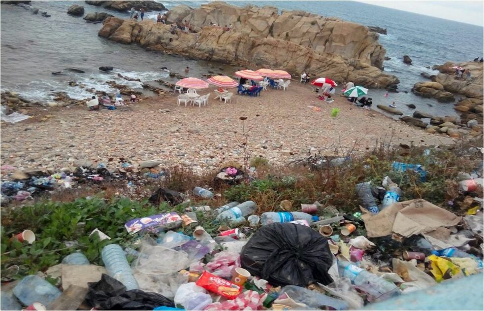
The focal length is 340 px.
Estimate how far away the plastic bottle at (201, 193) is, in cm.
581.1
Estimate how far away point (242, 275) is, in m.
3.00
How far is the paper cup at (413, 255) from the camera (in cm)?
356.8
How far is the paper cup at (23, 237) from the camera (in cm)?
335.8
